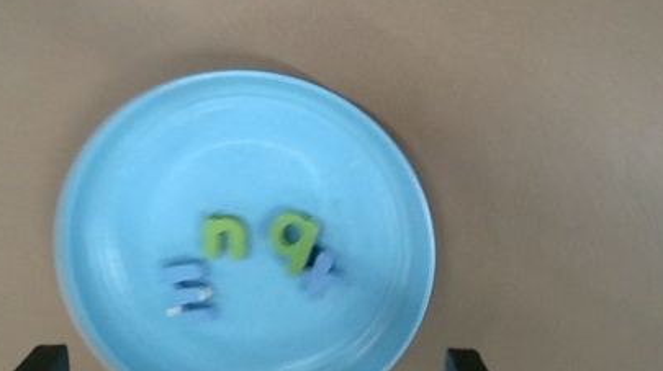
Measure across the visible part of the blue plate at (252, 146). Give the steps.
Actual size ≈ 19.9 cm
Edge pixels: (58, 249), (434, 249)
Size in pixels = 434 − 58 = 376 px
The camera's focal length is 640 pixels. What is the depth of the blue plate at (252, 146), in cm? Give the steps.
Distance from the camera = focal length × actual size ÷ size in pixels = 640 × 19.9 ÷ 376 = 33.9 cm
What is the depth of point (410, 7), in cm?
32.8
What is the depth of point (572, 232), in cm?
34.9
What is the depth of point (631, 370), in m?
0.365
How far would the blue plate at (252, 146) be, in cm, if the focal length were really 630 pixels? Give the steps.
Distance from the camera = focal length × actual size ÷ size in pixels = 630 × 19.9 ÷ 376 = 33.3 cm
